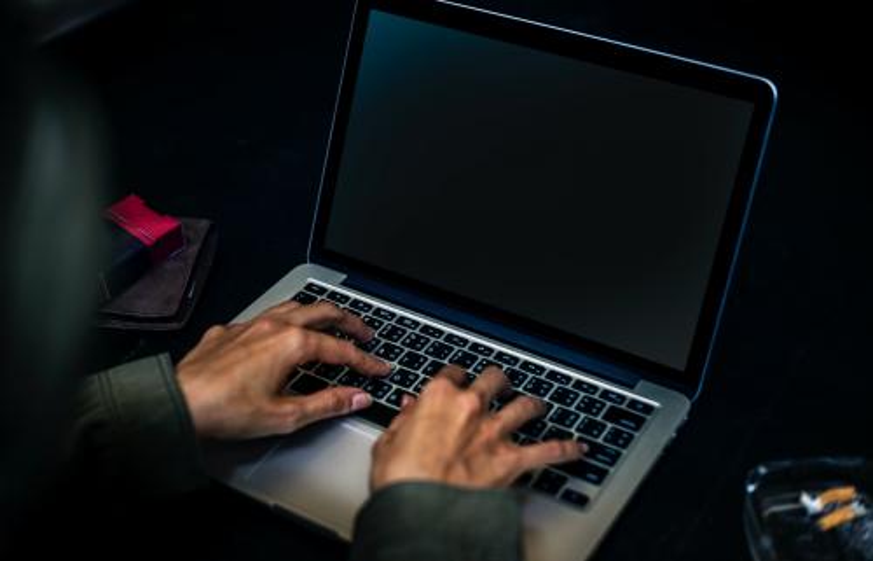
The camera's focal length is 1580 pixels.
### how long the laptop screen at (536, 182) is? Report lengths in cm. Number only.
28.4

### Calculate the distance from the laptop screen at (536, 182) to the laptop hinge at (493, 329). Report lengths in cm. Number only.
11.6

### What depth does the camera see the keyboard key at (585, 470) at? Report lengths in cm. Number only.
106.9

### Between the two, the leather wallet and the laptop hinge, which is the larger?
laptop hinge

